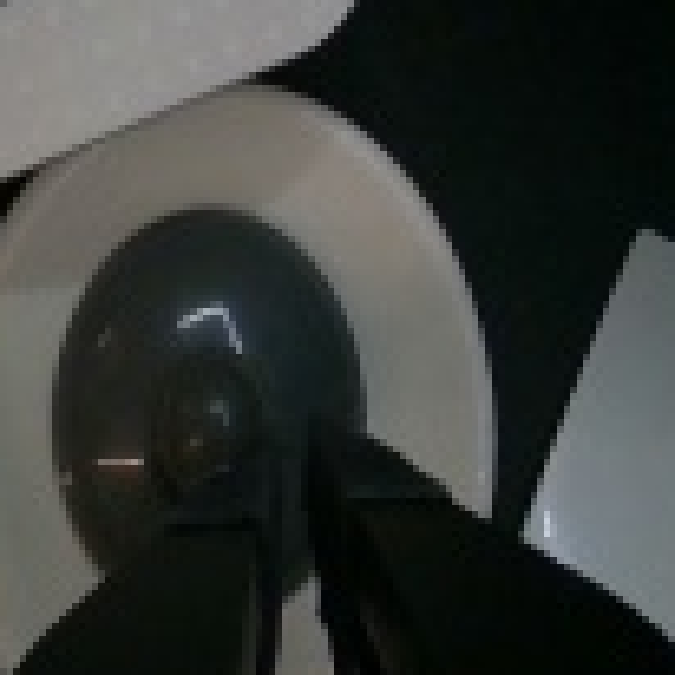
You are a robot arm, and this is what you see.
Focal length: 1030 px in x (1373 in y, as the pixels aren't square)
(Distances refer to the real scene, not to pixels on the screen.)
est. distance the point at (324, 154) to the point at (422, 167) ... 22 mm
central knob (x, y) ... (212, 422)
